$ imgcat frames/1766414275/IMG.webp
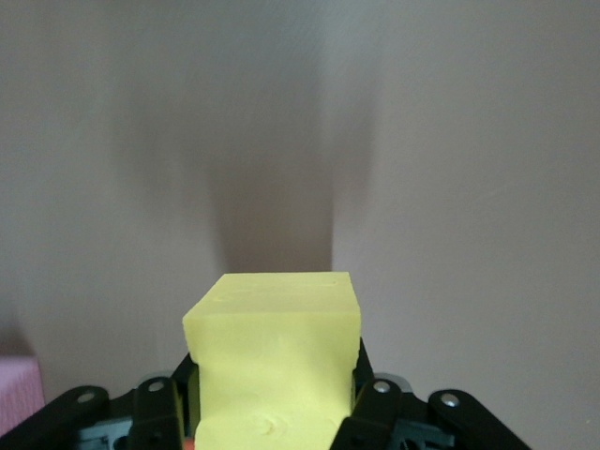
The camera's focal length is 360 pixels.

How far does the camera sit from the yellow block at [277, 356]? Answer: about 13 cm
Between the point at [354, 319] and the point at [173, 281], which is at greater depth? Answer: the point at [173, 281]
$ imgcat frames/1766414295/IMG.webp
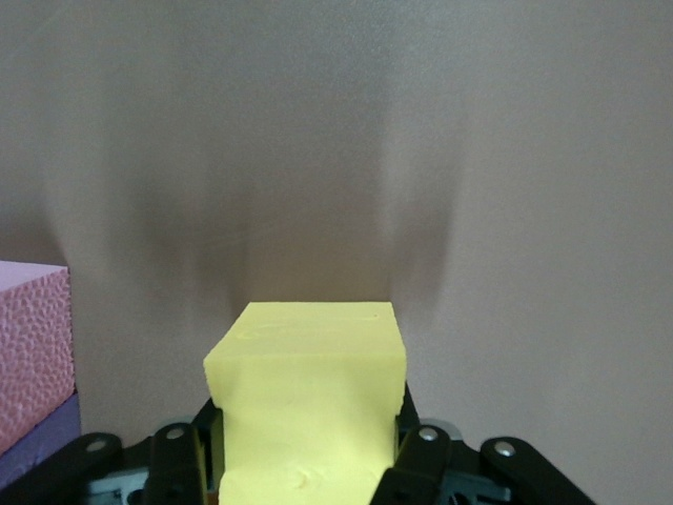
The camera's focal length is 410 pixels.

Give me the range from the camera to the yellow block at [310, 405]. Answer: about 13 cm
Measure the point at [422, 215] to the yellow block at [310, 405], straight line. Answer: about 9 cm
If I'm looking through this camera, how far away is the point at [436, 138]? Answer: about 17 cm
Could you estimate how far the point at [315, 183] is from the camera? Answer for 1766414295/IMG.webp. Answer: about 17 cm
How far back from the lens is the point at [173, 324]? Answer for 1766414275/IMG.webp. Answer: about 23 cm
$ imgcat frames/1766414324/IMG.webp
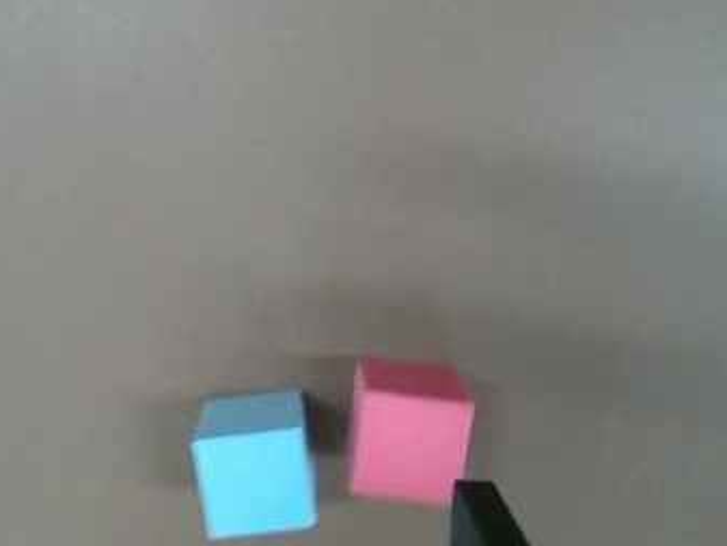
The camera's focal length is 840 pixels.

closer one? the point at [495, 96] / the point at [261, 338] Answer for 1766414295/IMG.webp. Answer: the point at [261, 338]
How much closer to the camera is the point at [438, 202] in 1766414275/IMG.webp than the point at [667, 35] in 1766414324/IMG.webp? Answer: 27 cm
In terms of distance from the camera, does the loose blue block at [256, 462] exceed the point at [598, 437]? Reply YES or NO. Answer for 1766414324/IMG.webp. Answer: NO
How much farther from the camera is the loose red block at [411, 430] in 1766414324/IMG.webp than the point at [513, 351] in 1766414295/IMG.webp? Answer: 28 cm
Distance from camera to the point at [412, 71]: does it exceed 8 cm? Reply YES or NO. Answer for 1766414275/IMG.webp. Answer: YES
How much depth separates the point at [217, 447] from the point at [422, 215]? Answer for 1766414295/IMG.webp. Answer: about 5 cm
